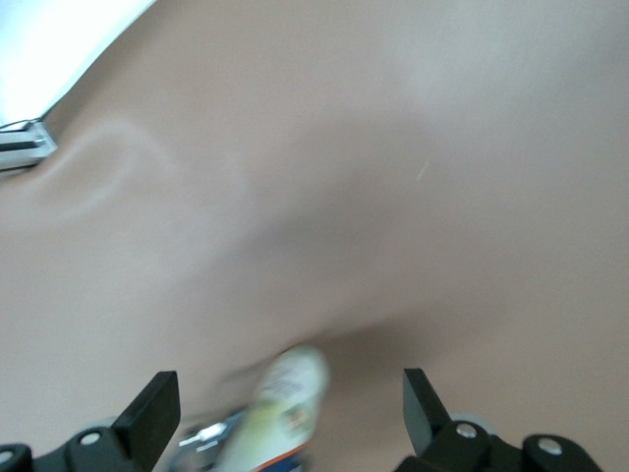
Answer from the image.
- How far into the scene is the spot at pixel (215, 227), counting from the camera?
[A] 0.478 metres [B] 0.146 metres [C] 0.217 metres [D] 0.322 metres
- [A] 0.478 metres
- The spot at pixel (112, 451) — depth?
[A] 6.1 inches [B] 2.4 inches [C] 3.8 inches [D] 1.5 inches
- [C] 3.8 inches
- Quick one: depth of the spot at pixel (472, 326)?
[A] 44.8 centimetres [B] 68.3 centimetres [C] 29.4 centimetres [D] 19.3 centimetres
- [A] 44.8 centimetres
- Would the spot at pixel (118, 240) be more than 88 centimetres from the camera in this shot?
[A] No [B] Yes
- [A] No
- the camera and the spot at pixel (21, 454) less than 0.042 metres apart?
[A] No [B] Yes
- [A] No
